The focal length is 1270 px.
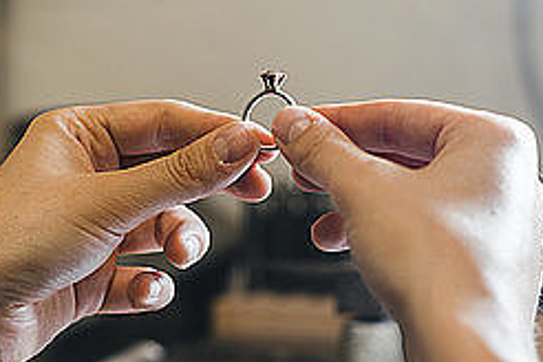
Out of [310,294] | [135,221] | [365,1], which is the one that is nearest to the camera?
[135,221]

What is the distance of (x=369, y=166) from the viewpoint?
616 millimetres

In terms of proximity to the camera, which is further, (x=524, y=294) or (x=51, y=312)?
(x=51, y=312)

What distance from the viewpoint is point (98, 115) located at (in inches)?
30.3

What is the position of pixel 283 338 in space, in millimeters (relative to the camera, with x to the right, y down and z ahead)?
(13, 162, 1301)

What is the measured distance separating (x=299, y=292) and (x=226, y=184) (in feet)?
2.13

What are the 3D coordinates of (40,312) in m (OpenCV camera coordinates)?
(-0.14, 0.08, 0.79)

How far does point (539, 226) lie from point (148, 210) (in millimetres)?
218

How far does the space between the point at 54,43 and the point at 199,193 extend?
3.70 ft

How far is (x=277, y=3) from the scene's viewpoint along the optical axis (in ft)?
5.43

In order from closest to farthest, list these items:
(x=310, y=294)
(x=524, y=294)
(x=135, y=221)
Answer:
(x=524, y=294)
(x=135, y=221)
(x=310, y=294)

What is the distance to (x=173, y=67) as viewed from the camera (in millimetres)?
1706

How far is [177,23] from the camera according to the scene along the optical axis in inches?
67.4

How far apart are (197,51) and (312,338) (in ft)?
1.79

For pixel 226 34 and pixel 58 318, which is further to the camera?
pixel 226 34

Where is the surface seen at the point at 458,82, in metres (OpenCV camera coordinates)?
(0.23, -0.12, 1.56)

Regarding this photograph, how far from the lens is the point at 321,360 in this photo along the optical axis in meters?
1.22

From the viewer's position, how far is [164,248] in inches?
31.5

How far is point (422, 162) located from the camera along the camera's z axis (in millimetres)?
708

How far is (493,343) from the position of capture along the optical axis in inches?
21.2

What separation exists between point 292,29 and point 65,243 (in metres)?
0.97

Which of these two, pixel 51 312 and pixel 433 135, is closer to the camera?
pixel 433 135

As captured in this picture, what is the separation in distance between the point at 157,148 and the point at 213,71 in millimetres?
916
